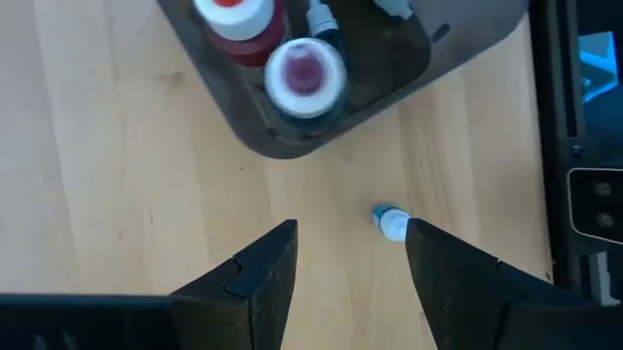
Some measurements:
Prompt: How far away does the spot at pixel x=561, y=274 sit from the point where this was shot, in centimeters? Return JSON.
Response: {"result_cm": 22.2}

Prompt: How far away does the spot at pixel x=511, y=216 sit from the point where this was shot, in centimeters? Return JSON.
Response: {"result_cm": 22.1}

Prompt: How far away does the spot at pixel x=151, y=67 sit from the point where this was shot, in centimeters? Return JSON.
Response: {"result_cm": 21.7}

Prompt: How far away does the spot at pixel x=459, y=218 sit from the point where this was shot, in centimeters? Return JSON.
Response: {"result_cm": 22.1}

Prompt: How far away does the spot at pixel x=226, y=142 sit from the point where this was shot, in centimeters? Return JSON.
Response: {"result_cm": 21.9}

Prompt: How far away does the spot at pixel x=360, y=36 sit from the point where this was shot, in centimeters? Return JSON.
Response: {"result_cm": 21.3}

